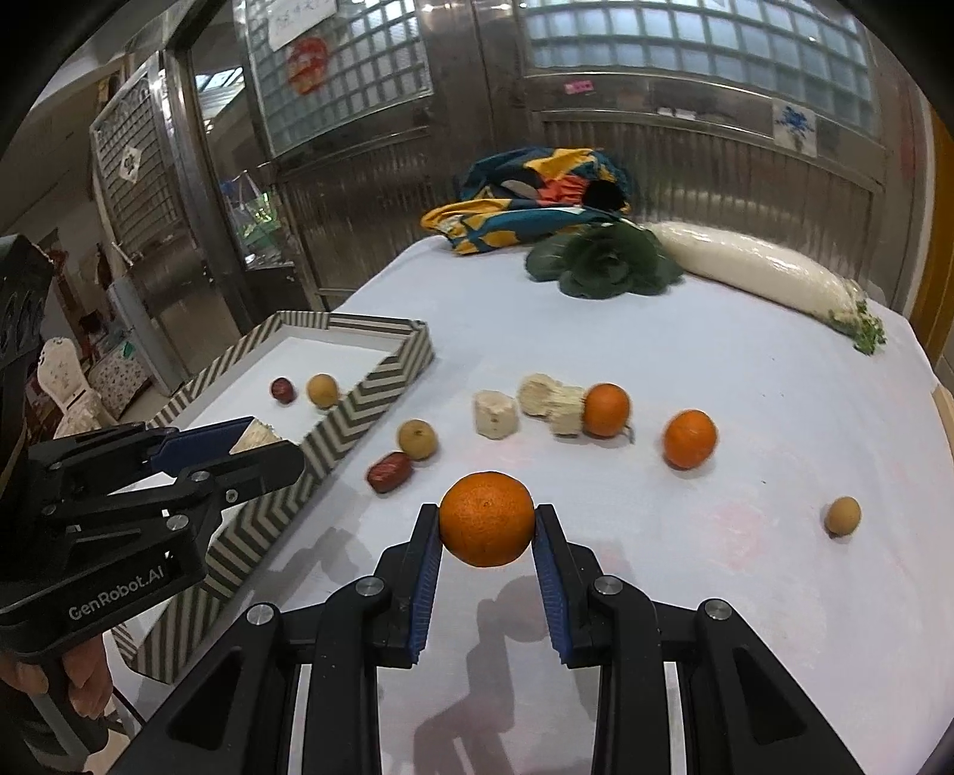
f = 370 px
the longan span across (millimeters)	27
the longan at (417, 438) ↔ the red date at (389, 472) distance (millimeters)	26
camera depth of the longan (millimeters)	217
